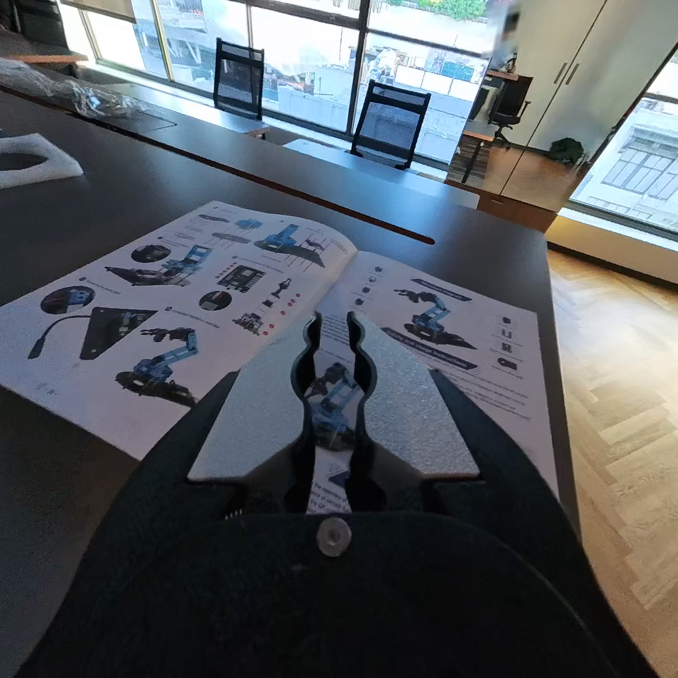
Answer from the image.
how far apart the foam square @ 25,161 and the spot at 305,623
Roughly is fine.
0.58 m
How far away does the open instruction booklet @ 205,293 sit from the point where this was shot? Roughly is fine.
0.24 m
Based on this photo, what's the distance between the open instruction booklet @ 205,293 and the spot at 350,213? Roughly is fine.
0.26 m
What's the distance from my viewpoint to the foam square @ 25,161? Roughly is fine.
0.37 m
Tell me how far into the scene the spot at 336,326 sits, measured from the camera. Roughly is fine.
0.25 m
